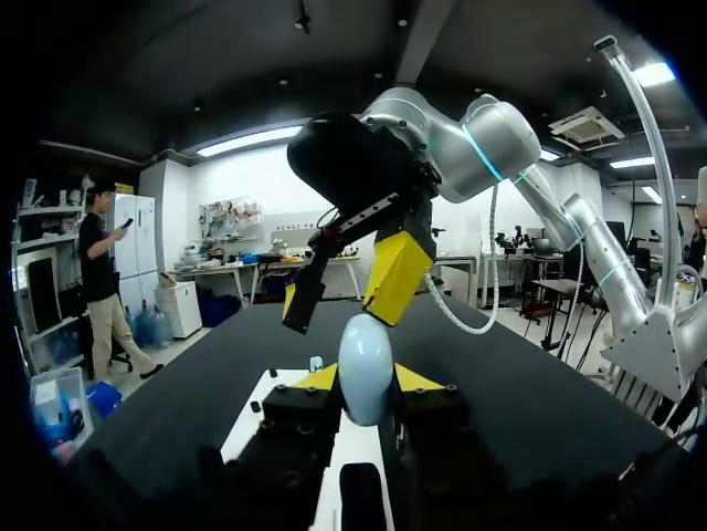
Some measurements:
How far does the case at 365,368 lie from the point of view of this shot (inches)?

3.6 in, roughly.

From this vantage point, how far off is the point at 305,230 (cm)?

I'd estimate 294.4 cm.

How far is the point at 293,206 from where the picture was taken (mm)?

Its depth is about 2941 mm.

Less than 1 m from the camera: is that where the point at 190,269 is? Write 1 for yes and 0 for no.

0

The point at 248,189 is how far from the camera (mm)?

I'd estimate 2864 mm.

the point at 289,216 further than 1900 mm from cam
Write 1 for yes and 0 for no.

1

